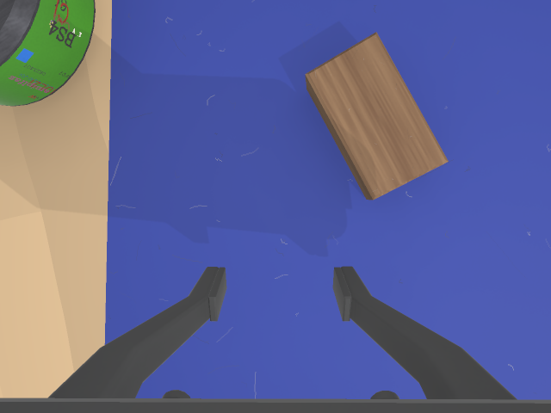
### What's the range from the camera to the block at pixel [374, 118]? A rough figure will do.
4 in.

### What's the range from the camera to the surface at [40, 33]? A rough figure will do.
5 in.

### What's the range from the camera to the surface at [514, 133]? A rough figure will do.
5 in.

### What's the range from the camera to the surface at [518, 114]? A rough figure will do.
5 in.

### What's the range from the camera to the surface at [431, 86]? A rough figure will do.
5 in.

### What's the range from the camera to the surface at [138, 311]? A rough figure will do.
6 in.

